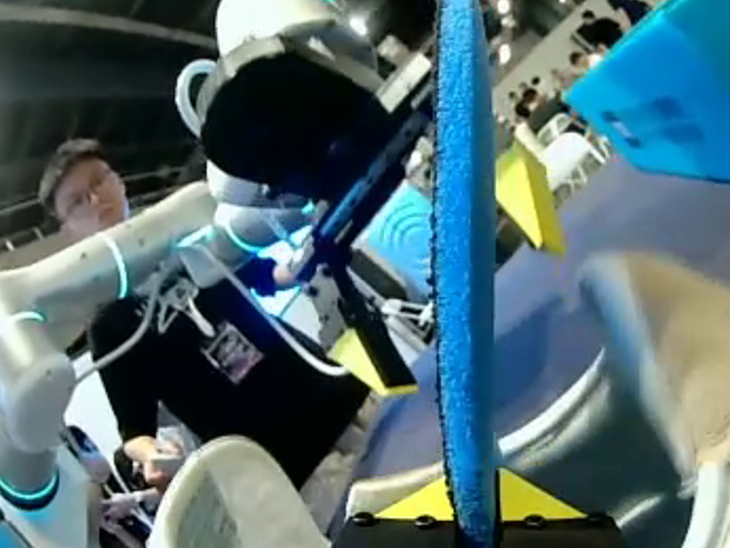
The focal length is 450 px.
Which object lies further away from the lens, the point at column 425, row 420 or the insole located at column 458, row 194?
The more distant is the point at column 425, row 420.

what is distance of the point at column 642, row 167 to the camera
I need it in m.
Approximately 0.455m.

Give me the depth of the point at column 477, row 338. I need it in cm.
Depth: 7.5cm.

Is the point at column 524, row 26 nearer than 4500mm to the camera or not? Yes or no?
no

